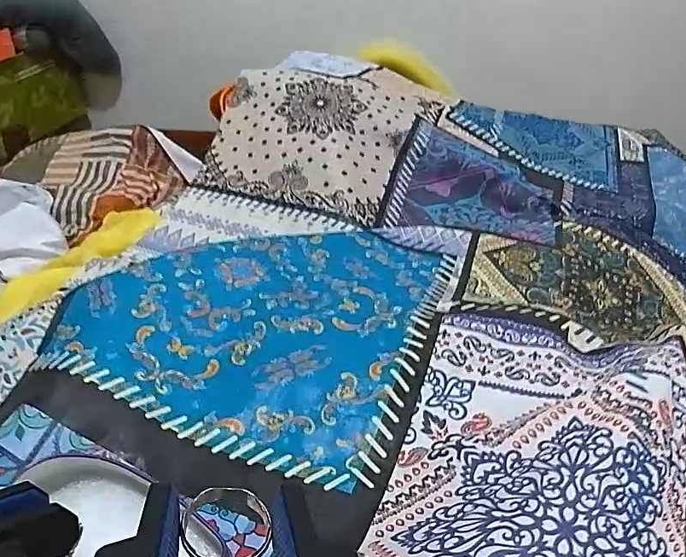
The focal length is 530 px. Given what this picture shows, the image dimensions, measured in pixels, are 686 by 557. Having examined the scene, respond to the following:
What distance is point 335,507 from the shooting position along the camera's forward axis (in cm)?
22.1

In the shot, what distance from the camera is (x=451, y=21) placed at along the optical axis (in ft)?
4.15

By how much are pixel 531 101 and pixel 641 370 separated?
1259mm

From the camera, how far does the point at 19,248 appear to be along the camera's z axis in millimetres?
646

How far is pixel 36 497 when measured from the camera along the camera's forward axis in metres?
0.13

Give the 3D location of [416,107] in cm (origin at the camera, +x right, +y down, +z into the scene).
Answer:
(10.2, -21.9, 65.2)

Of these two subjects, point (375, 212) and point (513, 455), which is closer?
point (513, 455)

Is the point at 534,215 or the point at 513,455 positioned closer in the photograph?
the point at 513,455

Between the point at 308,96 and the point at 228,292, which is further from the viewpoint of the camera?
the point at 308,96

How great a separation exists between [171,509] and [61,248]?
72.6 centimetres

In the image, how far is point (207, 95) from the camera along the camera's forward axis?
5.090 feet

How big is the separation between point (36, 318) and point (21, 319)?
0.051 feet

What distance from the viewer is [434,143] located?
0.62 meters

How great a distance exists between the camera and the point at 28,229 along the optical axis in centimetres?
74.5

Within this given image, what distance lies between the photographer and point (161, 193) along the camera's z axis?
37.17 inches

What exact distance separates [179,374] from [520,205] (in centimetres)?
47.8

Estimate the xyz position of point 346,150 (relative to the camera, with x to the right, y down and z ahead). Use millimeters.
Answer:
(9, -143, 581)
